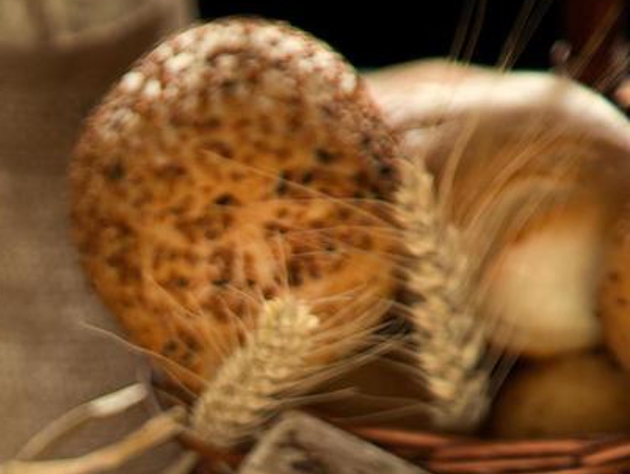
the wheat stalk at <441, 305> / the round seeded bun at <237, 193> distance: 60 mm
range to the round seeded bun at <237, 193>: 684 mm
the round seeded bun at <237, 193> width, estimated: 95 mm
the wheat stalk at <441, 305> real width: 17 mm
